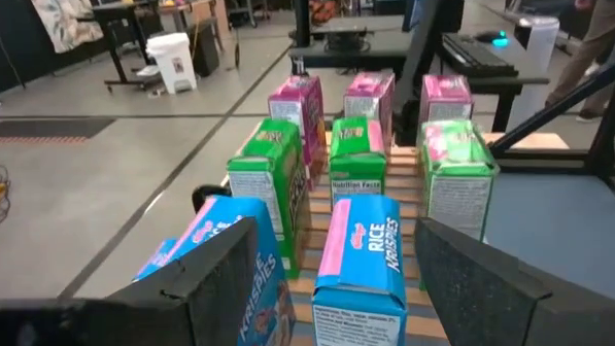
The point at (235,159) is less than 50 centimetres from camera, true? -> yes
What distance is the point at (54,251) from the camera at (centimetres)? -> It's roughly 186.7 centimetres from the lens.
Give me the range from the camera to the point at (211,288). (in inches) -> About 2.7 inches from the camera.
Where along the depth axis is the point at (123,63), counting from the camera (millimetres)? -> That's 4834 millimetres.
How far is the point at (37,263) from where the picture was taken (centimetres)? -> It's roughly 180.1 centimetres from the lens.
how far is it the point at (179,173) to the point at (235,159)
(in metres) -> About 2.385 metres.
